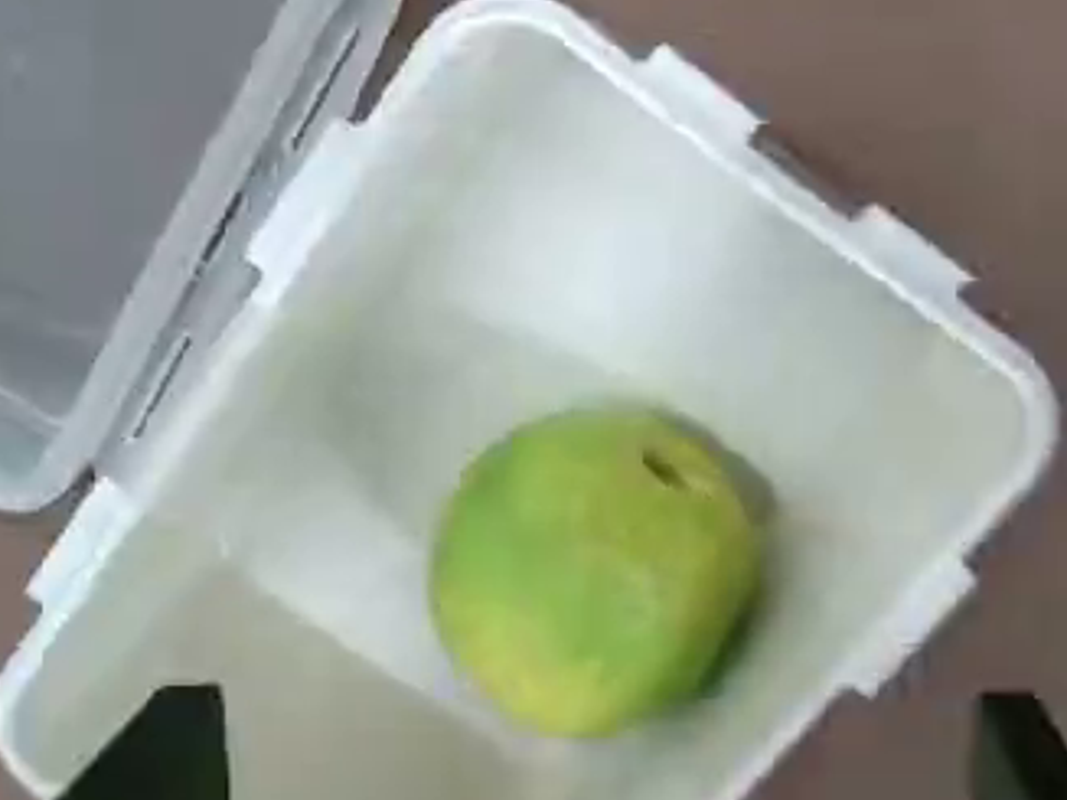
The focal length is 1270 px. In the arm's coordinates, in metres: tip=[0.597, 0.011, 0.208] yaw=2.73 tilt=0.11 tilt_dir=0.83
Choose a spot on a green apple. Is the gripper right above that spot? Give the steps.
Green apple: pixel (598, 543)
Spot straight below the gripper: (683, 311)
Error right in the picture ≈ -0.016 m
Error up in the picture ≈ -0.034 m
Picture right, in the arm's axes = (cos(yaw), sin(yaw)) = (cos(2.73), sin(2.73)) = (-0.916, 0.400)
Picture up, in the arm's axes = (-sin(yaw), cos(yaw)) = (-0.400, -0.916)
Move = error right * picture right + error up * picture up = -0.016 * (-0.916, 0.400) + (-0.034) * (-0.400, -0.916) = (0.028, 0.025) m
Target = tip + move = (0.597, 0.011) + (0.028, 0.025) = (0.625, 0.036) m
Length of the move = sqrt(0.028^2 + 0.025^2) = 0.038 m
Lined up (within 0.02 m)? 0.038 >= 0.02, so no
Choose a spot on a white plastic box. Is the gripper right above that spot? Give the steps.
White plastic box: pixel (4, 197)
Spot straight below the gripper: (683, 311)
Error right in the picture ≈ -0.195 m
Error up in the picture ≈ 0.032 m
Picture right, in the arm's axes = (cos(yaw), sin(yaw)) = (cos(2.73), sin(2.73)) = (-0.916, 0.400)
Picture up, in the arm's axes = (-sin(yaw), cos(yaw)) = (-0.400, -0.916)
Move = error right * picture right + error up * picture up = -0.195 * (-0.916, 0.400) + 0.032 * (-0.400, -0.916) = (0.166, -0.107) m
Target = tip + move = (0.597, 0.011) + (0.166, -0.107) = (0.763, -0.096) m
Length of the move = sqrt(0.166^2 + (-0.107)^2) = 0.197 m
Lined up (within 0.02 m)? 0.197 >= 0.02, so no
